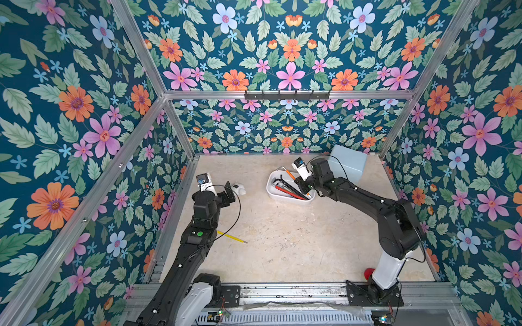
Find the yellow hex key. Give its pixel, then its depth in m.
(242, 241), 0.895 m
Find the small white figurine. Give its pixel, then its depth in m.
(238, 187), 1.028 m
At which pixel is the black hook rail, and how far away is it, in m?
(285, 94), 0.936 m
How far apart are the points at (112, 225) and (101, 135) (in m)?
0.31
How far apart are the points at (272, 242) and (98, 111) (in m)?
0.78
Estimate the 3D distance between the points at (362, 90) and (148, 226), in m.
1.17
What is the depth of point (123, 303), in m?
0.73
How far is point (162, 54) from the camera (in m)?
0.82
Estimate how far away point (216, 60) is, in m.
0.84
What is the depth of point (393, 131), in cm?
111.1
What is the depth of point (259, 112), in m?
1.04
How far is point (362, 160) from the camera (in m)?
0.99
